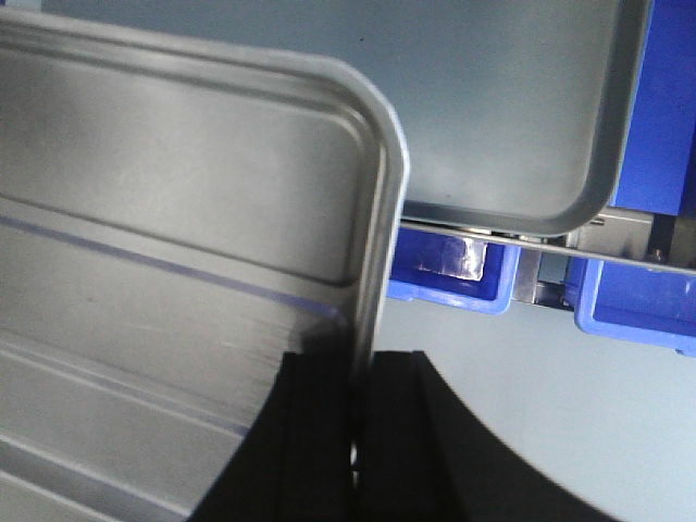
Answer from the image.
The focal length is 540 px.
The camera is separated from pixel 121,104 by 14.2 centimeters.
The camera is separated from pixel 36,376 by 16.6 centimeters.
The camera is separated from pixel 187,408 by 15.1 centimeters.
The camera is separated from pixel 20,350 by 16.7 centimeters.
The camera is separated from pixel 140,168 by 14.4 centimeters.
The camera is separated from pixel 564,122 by 27.0 centimeters.
